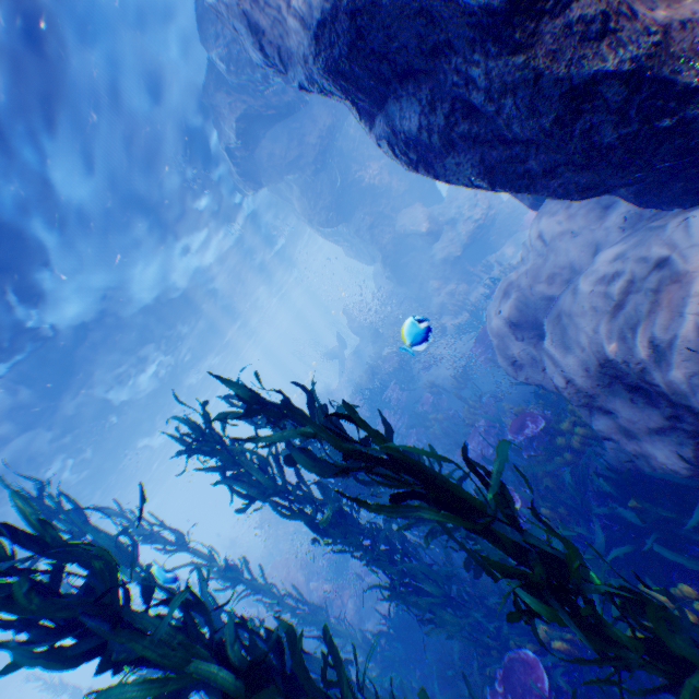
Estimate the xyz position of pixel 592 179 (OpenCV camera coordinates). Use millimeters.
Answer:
(2434, -1701, 3500)

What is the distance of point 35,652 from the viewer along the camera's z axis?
2.40m

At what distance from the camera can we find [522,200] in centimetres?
777

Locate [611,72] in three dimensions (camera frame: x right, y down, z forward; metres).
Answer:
(1.82, -1.93, 2.43)

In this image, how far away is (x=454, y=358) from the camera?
1547 centimetres

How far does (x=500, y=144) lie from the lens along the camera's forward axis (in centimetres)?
371

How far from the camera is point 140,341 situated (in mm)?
16562

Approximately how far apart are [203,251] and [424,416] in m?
13.1

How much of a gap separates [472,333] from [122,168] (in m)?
13.9

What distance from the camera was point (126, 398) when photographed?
18.9 metres

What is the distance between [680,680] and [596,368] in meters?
2.82

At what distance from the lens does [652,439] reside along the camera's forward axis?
168 inches

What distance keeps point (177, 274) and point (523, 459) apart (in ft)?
51.2

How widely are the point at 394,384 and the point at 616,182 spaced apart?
42.6 ft

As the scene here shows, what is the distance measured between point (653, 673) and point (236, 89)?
14.5 meters

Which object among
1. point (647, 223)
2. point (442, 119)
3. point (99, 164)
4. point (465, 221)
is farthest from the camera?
point (465, 221)

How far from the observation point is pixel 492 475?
2.67 m

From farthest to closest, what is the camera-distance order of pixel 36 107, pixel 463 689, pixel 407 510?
pixel 36 107
pixel 463 689
pixel 407 510

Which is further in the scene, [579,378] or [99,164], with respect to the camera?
[99,164]

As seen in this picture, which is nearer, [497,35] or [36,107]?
[497,35]

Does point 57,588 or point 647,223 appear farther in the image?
point 647,223

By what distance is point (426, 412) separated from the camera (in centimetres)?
1384

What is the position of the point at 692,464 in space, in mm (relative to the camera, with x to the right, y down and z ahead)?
(3950, 1325, 4020)
